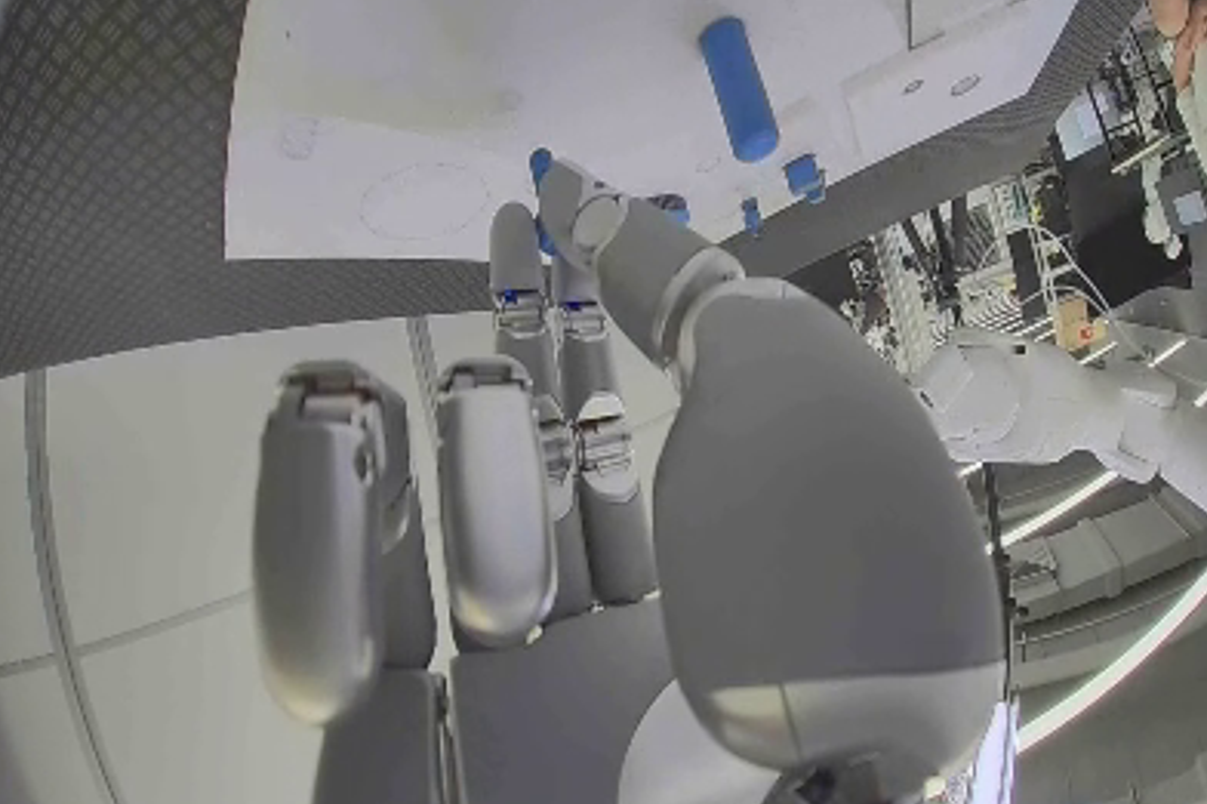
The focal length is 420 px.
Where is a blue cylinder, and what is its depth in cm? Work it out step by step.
Location: (752, 127)
Edges: (717, 20), (761, 158)
Apparent span = sqrt((761 - 717)^2 + (158 - 20)^2) = 145 px
Physical span: about 4.4 cm
Distance from the camera = focal length * physical span / apparent span = 420 * 4.4 / 145 = 12.7 cm
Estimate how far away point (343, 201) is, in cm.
14.8
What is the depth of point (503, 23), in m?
0.104
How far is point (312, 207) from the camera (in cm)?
14.1
